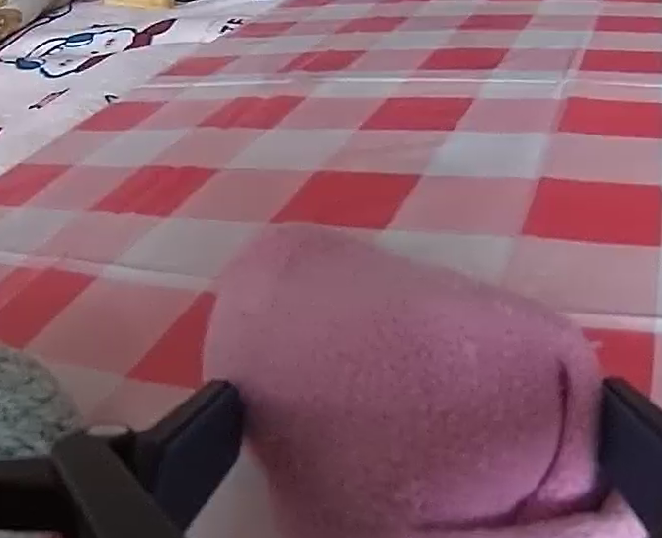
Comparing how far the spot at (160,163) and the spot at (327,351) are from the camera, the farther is the spot at (160,163).
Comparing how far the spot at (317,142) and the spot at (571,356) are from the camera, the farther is the spot at (317,142).
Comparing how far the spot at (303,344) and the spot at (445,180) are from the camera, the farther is the spot at (445,180).
